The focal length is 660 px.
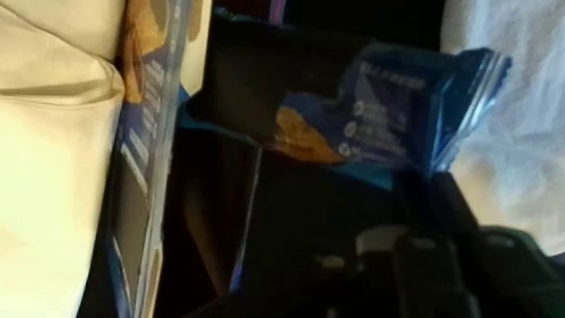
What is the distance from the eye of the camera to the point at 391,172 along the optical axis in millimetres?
162

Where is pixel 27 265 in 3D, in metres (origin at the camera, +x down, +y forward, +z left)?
(0.056, 0.357, 0.135)

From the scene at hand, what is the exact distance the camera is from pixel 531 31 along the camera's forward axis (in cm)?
46.5

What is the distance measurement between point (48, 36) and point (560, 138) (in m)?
0.381

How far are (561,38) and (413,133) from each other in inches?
14.89

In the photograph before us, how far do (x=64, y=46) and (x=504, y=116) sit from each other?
0.310 meters

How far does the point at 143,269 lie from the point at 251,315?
14.8 cm

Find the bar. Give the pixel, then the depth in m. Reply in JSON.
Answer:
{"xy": [372, 108], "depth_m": 0.161}

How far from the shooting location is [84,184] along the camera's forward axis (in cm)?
34.9

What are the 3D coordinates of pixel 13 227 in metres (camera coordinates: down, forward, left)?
(0.035, 0.348, 0.139)

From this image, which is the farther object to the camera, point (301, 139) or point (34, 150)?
point (34, 150)

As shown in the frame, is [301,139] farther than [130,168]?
No

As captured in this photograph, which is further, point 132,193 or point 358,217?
point 358,217

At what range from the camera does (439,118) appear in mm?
150

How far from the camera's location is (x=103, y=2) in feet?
1.141

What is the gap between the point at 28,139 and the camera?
336 millimetres

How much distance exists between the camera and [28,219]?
0.349 m

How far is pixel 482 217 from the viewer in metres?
0.475
